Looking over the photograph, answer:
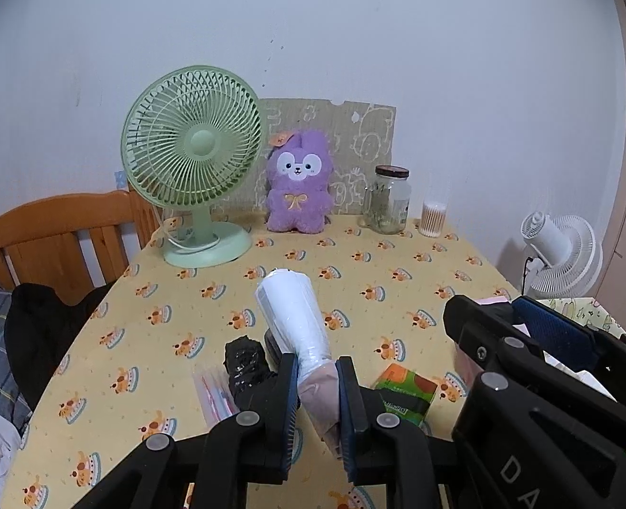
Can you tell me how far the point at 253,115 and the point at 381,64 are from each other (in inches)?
14.84

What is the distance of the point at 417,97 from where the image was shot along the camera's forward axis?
607 millimetres

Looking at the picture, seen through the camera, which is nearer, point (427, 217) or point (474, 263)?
point (474, 263)

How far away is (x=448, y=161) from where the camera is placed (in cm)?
68.3

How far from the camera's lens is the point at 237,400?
0.695 ft

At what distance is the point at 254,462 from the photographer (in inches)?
2.31

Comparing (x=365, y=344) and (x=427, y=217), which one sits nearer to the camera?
(x=365, y=344)

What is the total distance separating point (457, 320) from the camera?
112 mm

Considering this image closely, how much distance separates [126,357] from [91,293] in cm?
63.8

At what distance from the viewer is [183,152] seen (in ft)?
1.152

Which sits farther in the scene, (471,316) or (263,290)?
(263,290)

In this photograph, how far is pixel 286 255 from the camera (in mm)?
520

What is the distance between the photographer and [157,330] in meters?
0.330

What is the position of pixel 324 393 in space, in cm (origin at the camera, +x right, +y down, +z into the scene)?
(0.5, 5.3, 10.3)

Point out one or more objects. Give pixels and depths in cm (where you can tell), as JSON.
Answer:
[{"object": "glass jar", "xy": [389, 199]}, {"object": "cotton swab tub", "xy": [433, 219], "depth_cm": 61.7}, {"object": "green desk fan", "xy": [194, 164], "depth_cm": 36.8}, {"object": "wooden chair", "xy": [57, 239]}, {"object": "green tissue pack", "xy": [405, 394], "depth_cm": 23.4}, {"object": "clear pouch", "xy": [212, 385]}]

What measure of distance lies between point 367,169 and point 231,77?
0.415m

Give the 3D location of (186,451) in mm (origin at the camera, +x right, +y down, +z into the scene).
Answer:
(-35, 52, 60)

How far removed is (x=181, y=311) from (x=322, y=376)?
1.060ft
